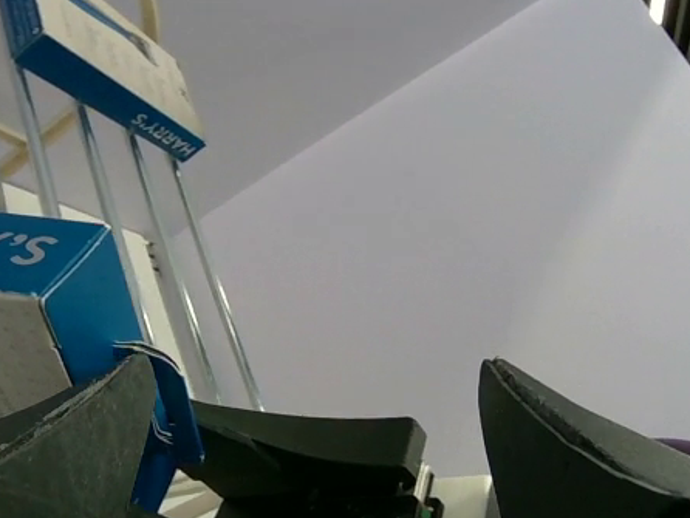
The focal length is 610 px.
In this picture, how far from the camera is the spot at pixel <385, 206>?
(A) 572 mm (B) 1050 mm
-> (B)
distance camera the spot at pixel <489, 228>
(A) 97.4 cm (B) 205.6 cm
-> (A)
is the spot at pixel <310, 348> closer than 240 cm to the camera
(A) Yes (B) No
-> (A)
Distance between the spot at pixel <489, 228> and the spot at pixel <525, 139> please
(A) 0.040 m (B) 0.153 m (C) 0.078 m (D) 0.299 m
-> (B)
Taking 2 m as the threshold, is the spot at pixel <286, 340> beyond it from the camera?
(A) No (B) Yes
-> (A)
